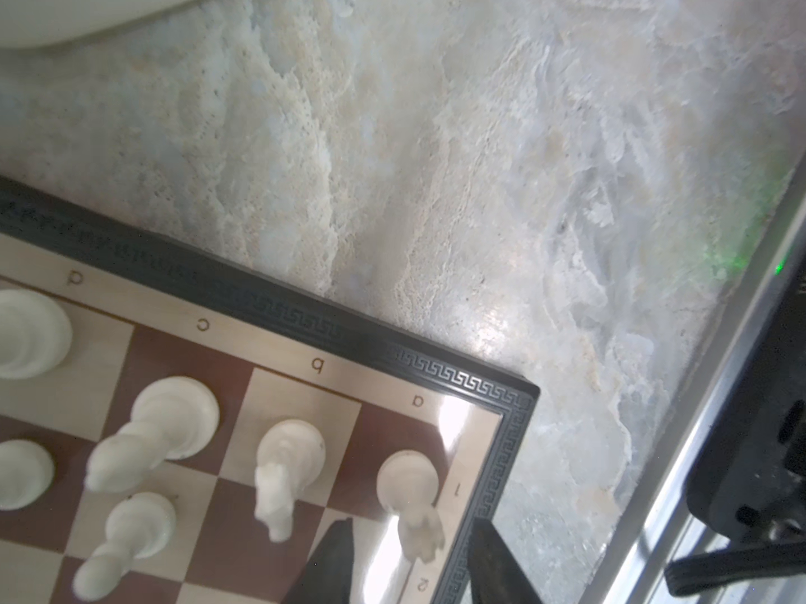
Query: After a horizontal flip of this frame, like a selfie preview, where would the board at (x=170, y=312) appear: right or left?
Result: Right.
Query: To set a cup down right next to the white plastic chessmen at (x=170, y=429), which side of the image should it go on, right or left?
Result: Left.
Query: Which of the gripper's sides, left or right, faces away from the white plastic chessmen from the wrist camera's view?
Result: Right.
